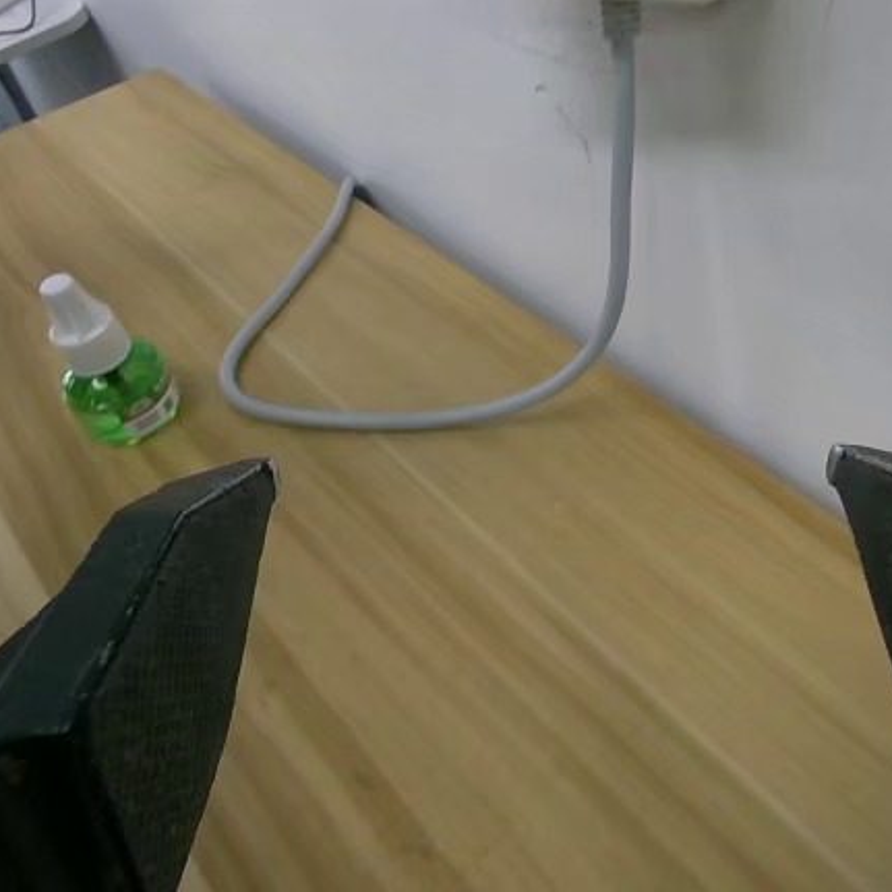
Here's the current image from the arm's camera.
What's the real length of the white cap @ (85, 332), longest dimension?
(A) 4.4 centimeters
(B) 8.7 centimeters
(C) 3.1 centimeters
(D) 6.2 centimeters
A
